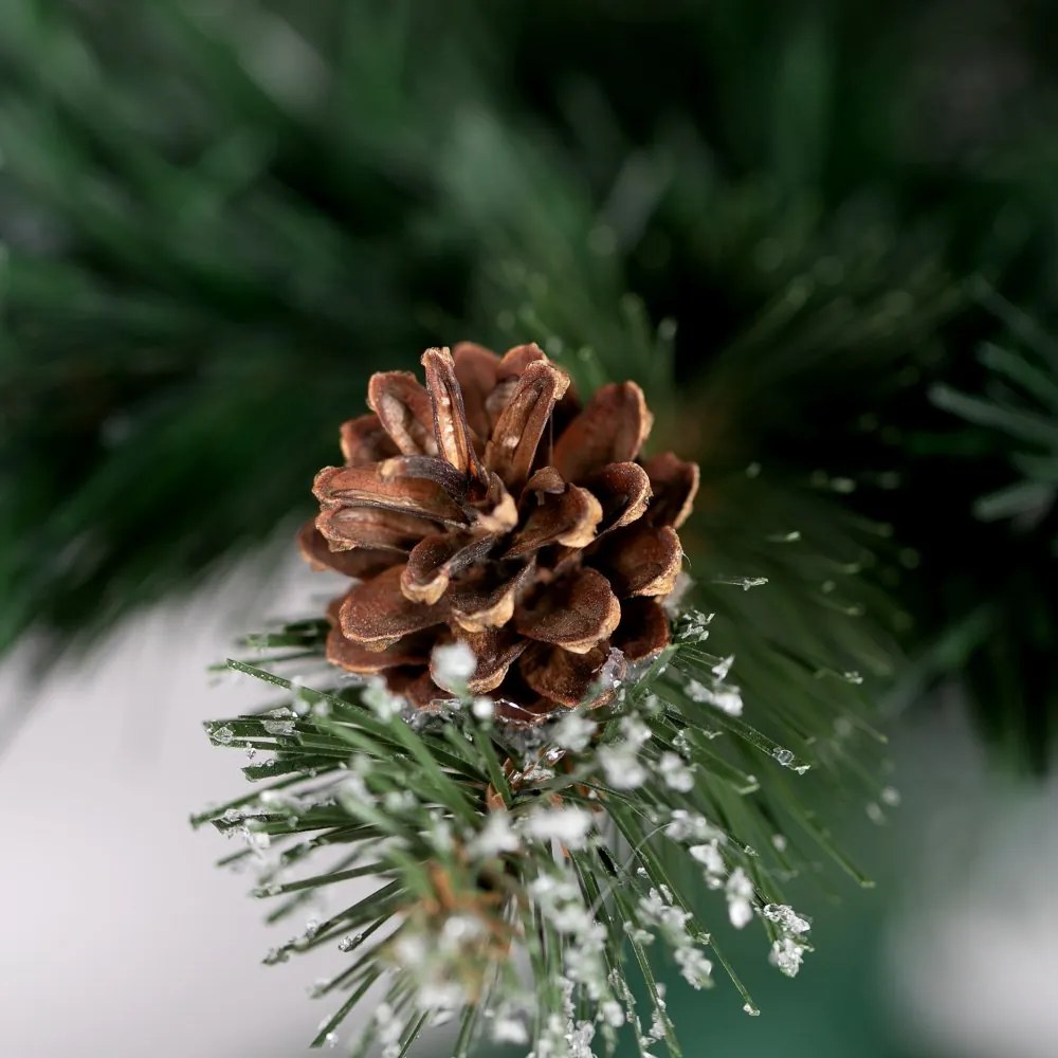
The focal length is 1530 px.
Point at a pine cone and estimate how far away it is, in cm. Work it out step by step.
Position in the image: (497, 530)
Edge pixels: (304, 527), (678, 540)
Size in the image = √((678 − 304)² + (540 − 527)²) = 374 px
Real size ≈ 4.0 cm
Depth = focal length × real size / size in the image = 1530 × 4.0 / 374 = 16.4 cm
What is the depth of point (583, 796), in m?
0.162
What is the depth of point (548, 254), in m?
0.212
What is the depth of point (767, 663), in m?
0.178
